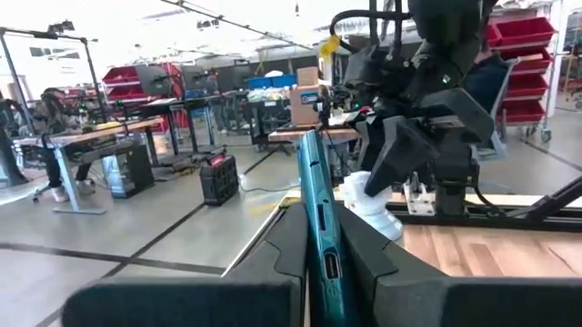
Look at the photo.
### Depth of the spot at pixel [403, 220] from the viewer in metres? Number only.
0.62

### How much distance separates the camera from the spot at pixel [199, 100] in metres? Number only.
4.31

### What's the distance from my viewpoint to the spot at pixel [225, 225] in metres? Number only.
2.45

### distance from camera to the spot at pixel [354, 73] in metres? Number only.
0.30

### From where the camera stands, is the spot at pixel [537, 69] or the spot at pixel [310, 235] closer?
spot at pixel [310, 235]

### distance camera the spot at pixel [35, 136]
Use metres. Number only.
2.97

